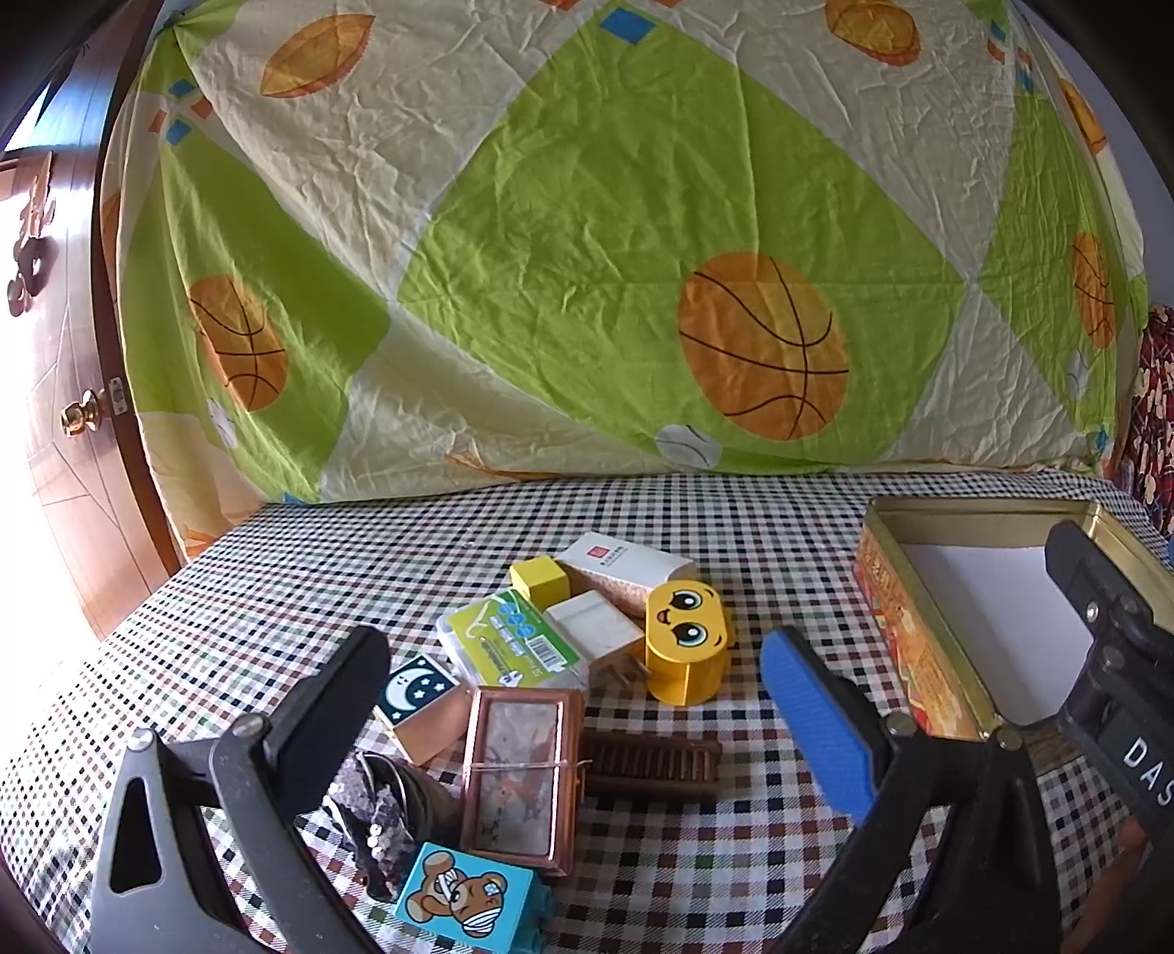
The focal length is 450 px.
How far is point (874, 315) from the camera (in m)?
0.300
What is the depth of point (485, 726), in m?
0.152
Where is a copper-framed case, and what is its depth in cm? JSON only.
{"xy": [527, 809], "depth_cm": 12.5}
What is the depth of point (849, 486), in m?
0.376
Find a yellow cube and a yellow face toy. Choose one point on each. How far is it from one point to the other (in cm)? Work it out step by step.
Yellow cube: at (540, 577), depth ≈ 24.8 cm
Yellow face toy: at (687, 630), depth ≈ 19.7 cm
Offset in the image plane ≈ 7.3 cm
Depth offset = 24.8 - 19.7 = 5.1 cm
Distance = √(offset in the image plane² + depth offset²) = √(7.3² + 5.1²) = 8.9 cm
